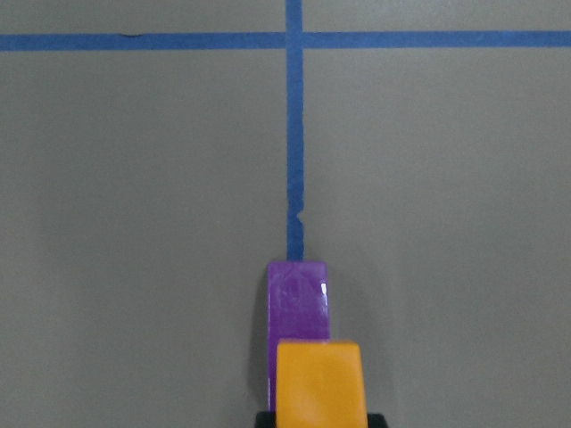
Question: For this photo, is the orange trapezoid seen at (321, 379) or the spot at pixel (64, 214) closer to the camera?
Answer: the orange trapezoid seen at (321, 379)

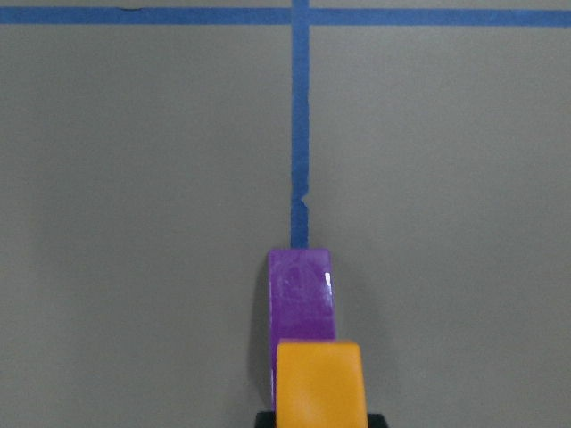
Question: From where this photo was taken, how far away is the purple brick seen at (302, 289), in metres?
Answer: 0.202 m

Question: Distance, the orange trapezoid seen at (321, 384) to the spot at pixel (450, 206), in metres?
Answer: 0.130 m

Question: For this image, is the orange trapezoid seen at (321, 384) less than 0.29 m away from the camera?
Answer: yes

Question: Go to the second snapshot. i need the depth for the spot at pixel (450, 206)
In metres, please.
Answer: 0.228 m

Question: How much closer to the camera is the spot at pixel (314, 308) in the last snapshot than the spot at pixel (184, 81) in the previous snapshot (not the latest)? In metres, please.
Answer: 0.041 m

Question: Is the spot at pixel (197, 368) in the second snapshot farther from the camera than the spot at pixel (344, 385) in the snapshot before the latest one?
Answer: yes

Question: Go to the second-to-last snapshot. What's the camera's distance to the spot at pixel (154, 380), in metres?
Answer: 0.231 m

